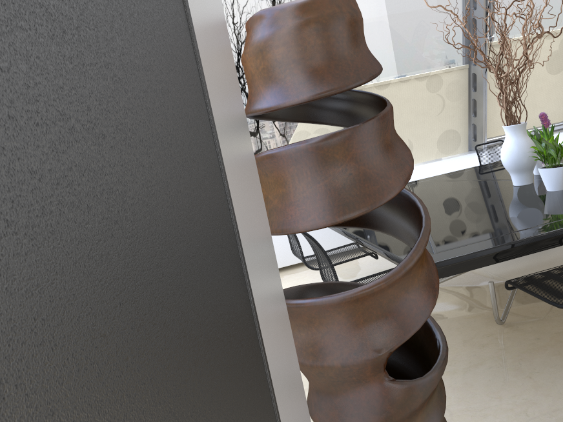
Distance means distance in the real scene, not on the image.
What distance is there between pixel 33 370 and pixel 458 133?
686 centimetres

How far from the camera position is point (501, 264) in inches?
124

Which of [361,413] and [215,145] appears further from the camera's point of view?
[361,413]

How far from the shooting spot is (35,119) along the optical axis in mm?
213

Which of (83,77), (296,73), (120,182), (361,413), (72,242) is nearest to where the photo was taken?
(72,242)

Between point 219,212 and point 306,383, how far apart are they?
3087mm

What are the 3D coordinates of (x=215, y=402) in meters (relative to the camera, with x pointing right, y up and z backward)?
(-0.04, -0.12, -0.38)

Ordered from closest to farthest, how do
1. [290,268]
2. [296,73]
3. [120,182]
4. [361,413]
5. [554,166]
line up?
[120,182]
[296,73]
[361,413]
[554,166]
[290,268]

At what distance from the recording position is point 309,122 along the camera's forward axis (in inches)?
69.9

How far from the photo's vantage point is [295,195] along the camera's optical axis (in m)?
1.43

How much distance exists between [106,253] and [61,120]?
0.06m

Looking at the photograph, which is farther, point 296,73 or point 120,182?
point 296,73

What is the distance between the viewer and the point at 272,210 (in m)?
1.48

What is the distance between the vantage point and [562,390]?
275 cm

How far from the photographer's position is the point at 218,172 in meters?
0.53

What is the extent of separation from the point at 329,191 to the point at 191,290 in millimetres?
1048

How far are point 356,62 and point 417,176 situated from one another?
495 centimetres

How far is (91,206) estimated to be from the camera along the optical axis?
0.25 m

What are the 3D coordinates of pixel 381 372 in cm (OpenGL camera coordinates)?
(26, -42, -147)

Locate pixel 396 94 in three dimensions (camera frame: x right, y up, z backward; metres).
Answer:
(1.26, 1.28, -6.25)

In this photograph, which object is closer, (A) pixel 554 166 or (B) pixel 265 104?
(B) pixel 265 104

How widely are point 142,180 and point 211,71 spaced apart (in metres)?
0.43

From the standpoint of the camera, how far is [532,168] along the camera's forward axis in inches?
155
